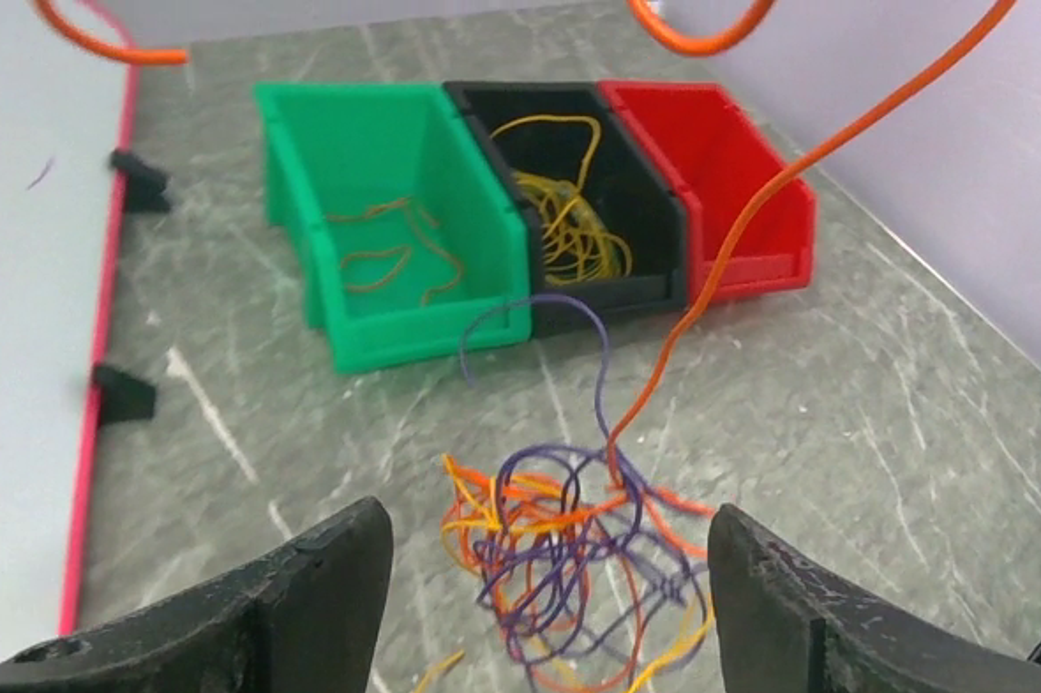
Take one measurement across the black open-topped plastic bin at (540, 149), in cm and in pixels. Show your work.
Actual span ≈ 18.1 cm
Edge pixels: (537, 84), (636, 314)
Span in pixels = √((636 - 537)² + (314 - 84)²) = 250 px
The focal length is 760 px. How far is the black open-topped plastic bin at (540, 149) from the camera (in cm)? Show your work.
Depth = focal length · actual span / span in pixels = 760 · 18.1 / 250 = 55.0 cm
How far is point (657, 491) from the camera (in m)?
0.463
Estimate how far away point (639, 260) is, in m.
0.546
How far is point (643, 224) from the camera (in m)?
0.534
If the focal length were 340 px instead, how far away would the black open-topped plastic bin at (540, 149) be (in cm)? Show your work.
Depth = focal length · actual span / span in pixels = 340 · 18.1 / 250 = 24.6 cm
